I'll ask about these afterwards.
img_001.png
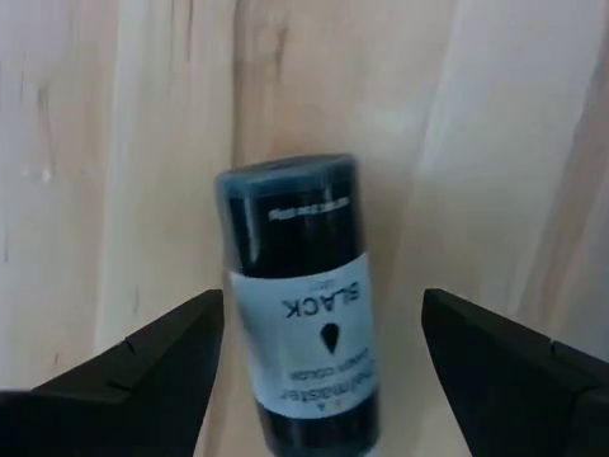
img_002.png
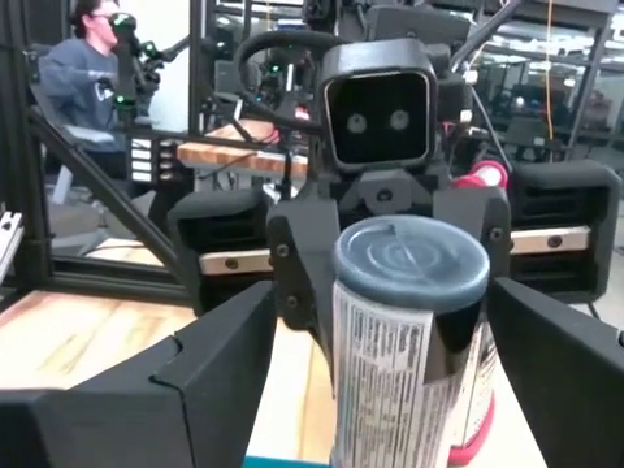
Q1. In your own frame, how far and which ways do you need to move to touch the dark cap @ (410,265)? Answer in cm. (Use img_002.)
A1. right 0.1cm; up 2.0cm; back 1.9cm

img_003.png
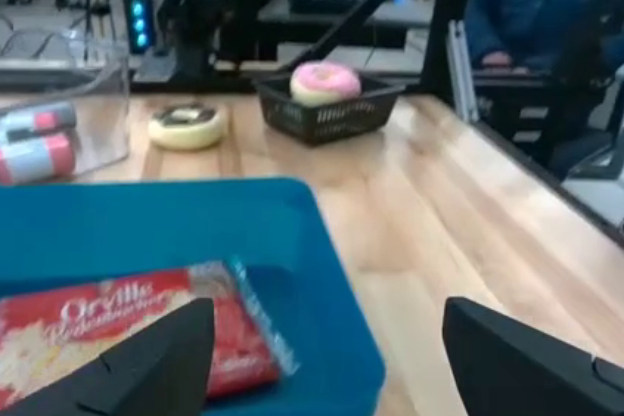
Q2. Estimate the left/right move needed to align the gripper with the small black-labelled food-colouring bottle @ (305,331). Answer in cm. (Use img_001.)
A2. left 0.6cm

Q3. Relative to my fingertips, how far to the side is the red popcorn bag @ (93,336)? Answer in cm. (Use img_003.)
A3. left 11.7cm

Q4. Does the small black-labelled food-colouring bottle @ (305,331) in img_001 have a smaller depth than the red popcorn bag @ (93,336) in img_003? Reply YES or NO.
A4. YES

